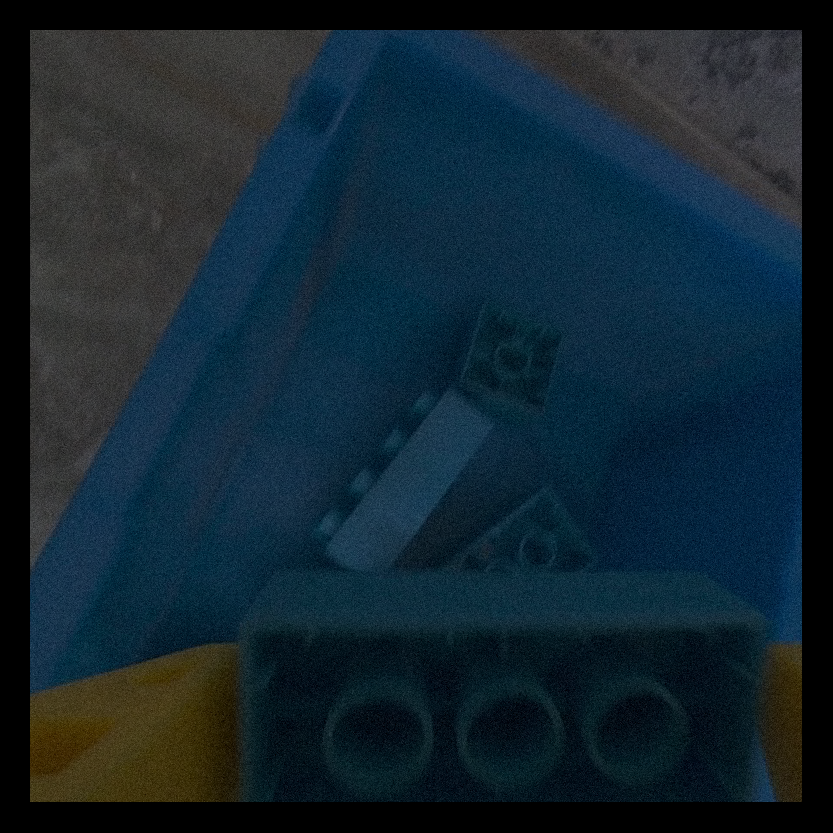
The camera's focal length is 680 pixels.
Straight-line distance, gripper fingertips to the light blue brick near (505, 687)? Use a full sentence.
The straight-line distance between the gripper tips and the light blue brick near (505, 687) is 0.015 m.
